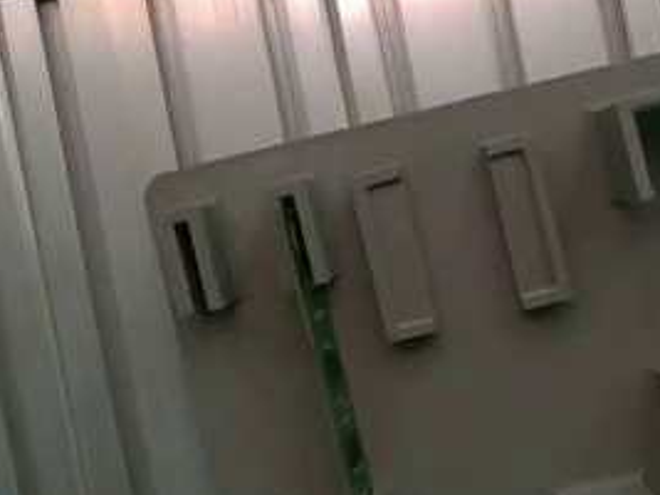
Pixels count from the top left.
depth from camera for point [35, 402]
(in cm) 36.8cm
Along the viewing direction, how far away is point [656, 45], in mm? 339mm
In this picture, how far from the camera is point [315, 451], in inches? 13.8in
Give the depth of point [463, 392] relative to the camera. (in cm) 34.5cm
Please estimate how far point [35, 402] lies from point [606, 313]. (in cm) 20.6cm
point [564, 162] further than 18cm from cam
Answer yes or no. Yes
